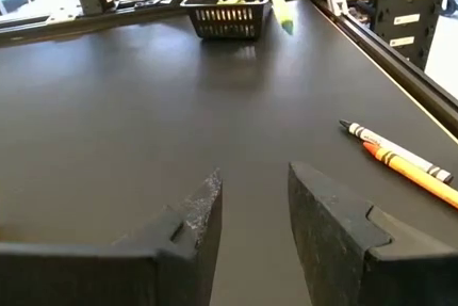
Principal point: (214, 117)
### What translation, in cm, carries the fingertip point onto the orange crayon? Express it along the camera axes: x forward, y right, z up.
(12.8, 11.9, -1.5)

